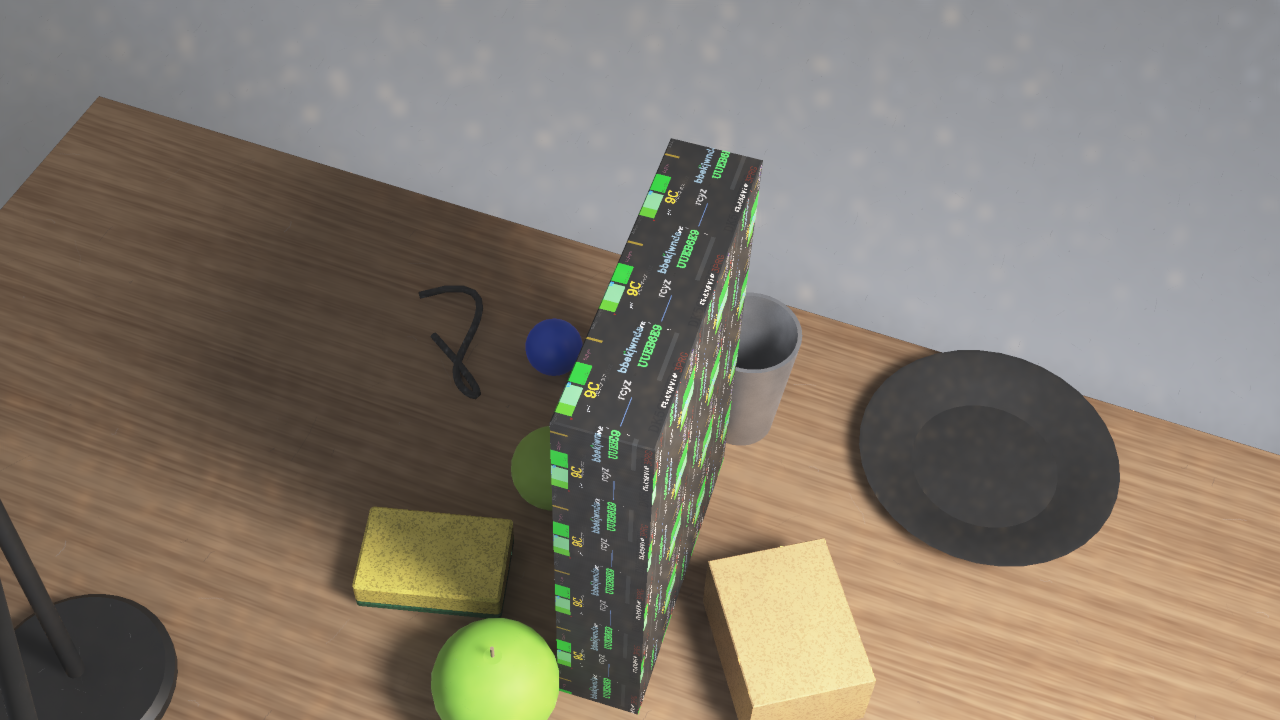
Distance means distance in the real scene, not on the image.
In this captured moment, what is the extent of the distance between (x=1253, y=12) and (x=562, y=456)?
1.967m

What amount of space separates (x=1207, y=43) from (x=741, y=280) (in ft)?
5.486

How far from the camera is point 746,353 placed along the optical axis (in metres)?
1.110

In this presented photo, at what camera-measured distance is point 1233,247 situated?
2064 mm

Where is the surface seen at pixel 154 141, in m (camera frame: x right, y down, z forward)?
(-0.410, -0.185, 1.285)

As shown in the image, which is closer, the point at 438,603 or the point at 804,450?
the point at 438,603

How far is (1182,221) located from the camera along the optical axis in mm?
2091

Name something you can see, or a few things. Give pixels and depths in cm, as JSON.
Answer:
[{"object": "plate", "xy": [989, 458], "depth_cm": 110.9}, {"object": "sponge", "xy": [434, 562], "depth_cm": 101.9}]

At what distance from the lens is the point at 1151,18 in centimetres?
234.8

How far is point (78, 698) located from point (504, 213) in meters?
1.189

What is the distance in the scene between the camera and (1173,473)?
1111 mm

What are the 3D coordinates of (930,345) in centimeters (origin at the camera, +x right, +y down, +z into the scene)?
(37.2, -1.9, 194.7)

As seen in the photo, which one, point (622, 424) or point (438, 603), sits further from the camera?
point (438, 603)

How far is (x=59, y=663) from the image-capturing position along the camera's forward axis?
976 millimetres

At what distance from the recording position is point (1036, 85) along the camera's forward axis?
7.376ft

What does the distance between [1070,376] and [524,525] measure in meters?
1.063

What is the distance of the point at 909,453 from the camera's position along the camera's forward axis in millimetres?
1109

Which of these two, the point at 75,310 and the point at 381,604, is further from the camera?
the point at 75,310
